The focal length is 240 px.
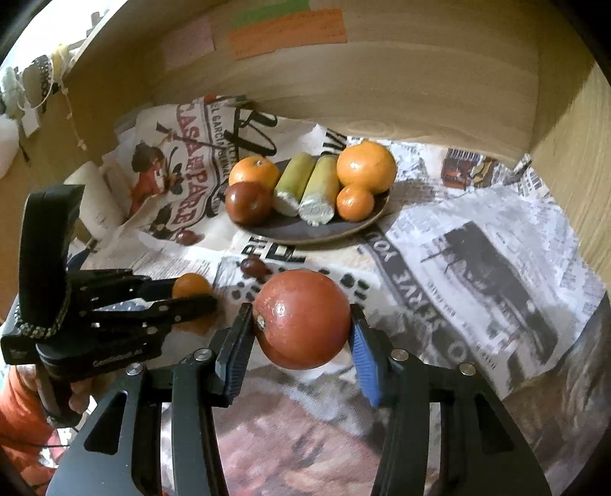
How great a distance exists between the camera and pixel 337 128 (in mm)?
356

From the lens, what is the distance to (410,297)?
6.91 inches

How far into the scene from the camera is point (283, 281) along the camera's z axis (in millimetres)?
107

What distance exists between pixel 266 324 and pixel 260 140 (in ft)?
1.038

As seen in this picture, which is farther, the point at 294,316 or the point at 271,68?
the point at 271,68

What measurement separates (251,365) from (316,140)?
329 millimetres

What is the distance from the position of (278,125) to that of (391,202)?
7.97 inches

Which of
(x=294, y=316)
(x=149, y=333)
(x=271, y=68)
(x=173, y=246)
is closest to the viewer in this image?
(x=294, y=316)

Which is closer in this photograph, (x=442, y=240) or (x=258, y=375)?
(x=258, y=375)

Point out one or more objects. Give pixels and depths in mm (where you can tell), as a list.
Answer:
- white roll [95,198]
- red tomato [301,318]: 92 mm

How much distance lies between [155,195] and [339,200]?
0.321 meters

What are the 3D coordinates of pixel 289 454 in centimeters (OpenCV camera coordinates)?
(-0.5, 12.0, 10.1)

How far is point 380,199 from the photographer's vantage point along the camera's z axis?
0.788ft

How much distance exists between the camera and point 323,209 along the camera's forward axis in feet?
0.747

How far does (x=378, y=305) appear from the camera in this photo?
0.577 ft

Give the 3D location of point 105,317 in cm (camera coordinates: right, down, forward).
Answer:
(-12.1, 4.1, 10.6)

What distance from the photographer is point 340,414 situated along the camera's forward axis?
11.8 cm

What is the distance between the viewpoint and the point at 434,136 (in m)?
0.298
